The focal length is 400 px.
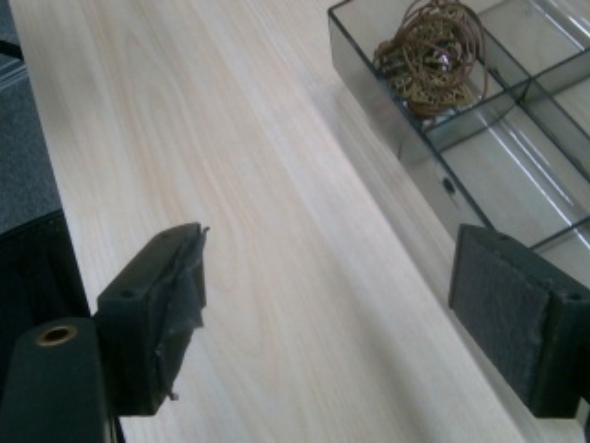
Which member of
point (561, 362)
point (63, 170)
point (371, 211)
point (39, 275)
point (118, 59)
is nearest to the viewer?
point (561, 362)

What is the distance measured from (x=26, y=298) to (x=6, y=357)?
46mm

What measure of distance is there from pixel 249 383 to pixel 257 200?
0.08 meters

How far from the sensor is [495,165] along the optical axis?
0.18 metres

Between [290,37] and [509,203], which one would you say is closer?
[509,203]

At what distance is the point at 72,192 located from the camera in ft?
0.68

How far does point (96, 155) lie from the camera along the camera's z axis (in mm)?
212

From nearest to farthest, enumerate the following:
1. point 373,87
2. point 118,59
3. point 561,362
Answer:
point 561,362, point 373,87, point 118,59

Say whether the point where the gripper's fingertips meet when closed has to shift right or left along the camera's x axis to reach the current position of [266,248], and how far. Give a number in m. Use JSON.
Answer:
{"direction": "left", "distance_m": 0.020}

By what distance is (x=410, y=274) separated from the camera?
168mm

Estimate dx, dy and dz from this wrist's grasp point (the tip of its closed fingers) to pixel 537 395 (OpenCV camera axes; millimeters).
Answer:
(35, 24, -42)

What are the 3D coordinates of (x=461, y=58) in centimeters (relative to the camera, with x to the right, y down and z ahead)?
(7.4, -7.2, 17.7)

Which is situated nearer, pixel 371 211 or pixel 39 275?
pixel 371 211

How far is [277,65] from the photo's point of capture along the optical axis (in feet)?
0.71

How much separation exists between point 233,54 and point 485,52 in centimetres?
13.0

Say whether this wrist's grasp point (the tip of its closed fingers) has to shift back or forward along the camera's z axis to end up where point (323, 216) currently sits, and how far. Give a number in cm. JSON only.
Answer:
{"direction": "forward", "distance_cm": 7.0}

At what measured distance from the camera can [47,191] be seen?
0.95 meters

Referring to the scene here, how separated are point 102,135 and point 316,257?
0.14 metres

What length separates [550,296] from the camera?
0.07 m

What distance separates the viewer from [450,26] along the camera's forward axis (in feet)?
0.58

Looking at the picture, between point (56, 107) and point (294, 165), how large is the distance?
147 mm

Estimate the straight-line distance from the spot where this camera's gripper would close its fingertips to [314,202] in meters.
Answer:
0.07

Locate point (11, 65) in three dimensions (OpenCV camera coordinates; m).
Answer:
(-0.791, -0.436, 1.102)

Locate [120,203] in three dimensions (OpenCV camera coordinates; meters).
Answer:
(-0.088, -0.009, 0.200)

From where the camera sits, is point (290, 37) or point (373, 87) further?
point (290, 37)

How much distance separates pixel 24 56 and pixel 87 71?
0.05 metres

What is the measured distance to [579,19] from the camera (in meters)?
0.20
